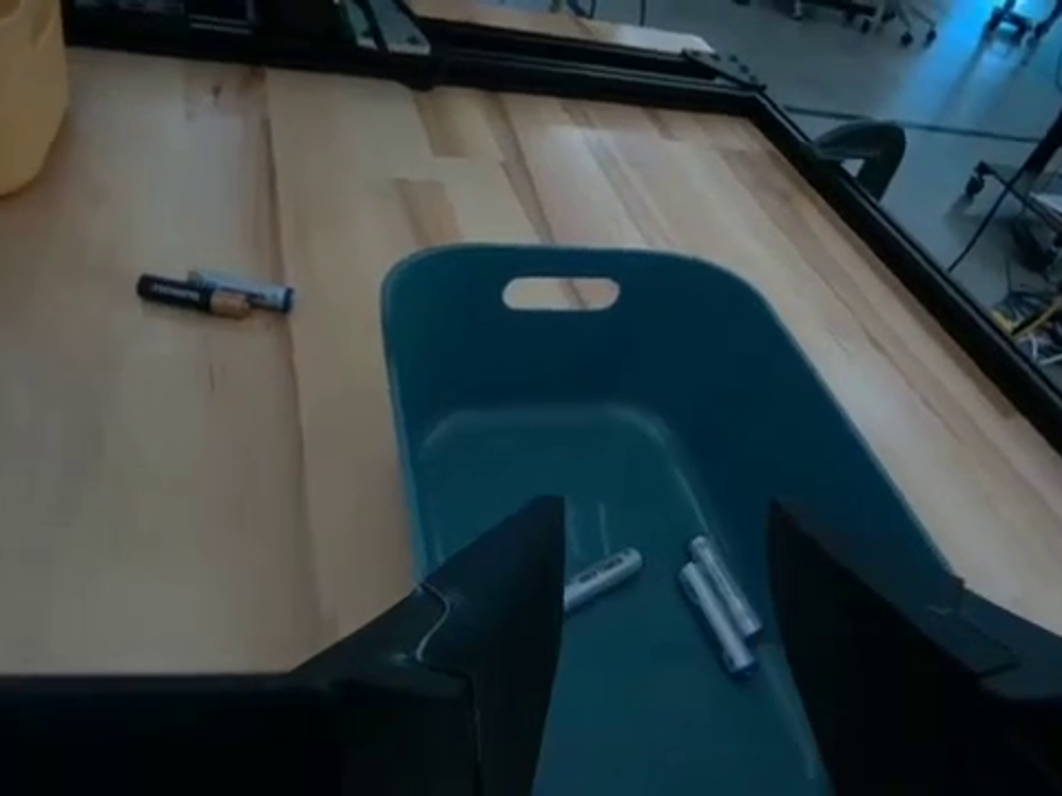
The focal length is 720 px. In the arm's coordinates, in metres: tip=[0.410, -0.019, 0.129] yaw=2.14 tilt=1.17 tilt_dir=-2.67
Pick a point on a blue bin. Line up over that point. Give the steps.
Blue bin: pixel (808, 445)
Spot straight below the gripper: below the picture
Error right in the picture ≈ 0.084 m
Error up in the picture ≈ 0.104 m
Picture right, in the arm's axes = (cos(yaw), sin(yaw)) = (cos(2.14), sin(2.14)) = (-0.539, 0.842)
Picture up, in the arm's axes = (-sin(yaw), cos(yaw)) = (-0.842, -0.539)
Move = error right × picture right + error up × picture up = 0.084 × (-0.539, 0.842) + 0.104 × (-0.842, -0.539) = (-0.133, 0.015) m
New position = tip + move = (0.410, -0.019) + (-0.133, 0.015) = (0.277, -0.004) m
Length of the move = √((-0.133)² + 0.015²) = 0.134 m
Lined up already (within 0.02 m)? 0.134 ≥ 0.02, so no
